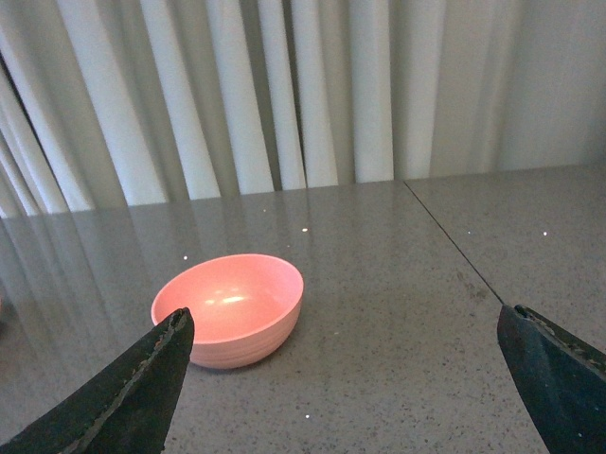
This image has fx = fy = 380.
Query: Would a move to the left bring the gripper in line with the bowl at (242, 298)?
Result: Yes
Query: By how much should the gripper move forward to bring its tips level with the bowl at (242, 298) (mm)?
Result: 240
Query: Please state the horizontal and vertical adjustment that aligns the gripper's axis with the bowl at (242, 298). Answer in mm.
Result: 74 to the left; 196 down
